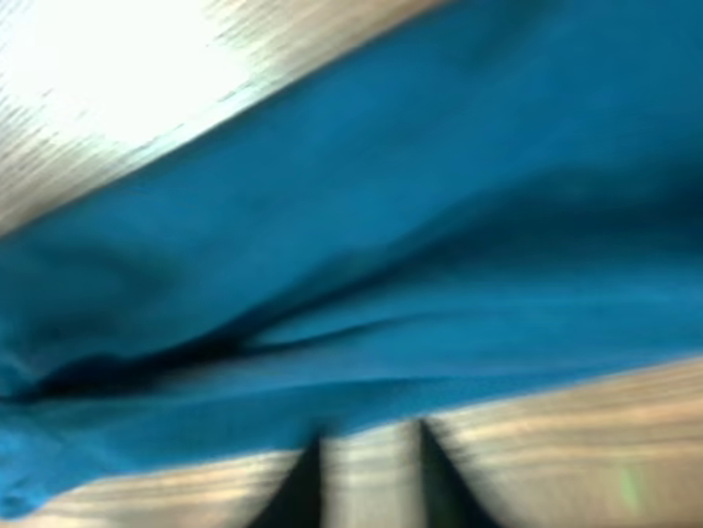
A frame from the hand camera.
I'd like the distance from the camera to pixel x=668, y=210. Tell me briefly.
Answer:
The depth is 0.158 m.
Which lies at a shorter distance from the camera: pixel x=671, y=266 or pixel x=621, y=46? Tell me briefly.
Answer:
Pixel x=621, y=46 is in front.
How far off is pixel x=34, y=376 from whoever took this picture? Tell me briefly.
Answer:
That's 0.308 m.
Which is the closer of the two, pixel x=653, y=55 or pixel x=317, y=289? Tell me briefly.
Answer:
I'd say pixel x=653, y=55.
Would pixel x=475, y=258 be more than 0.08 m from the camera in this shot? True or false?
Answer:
True
